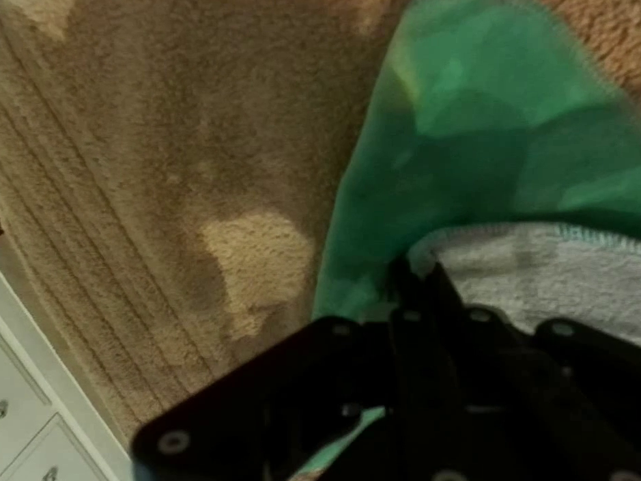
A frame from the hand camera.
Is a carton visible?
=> no
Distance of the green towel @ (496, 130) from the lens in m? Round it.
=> about 0.15 m
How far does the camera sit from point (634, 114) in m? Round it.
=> about 0.14 m
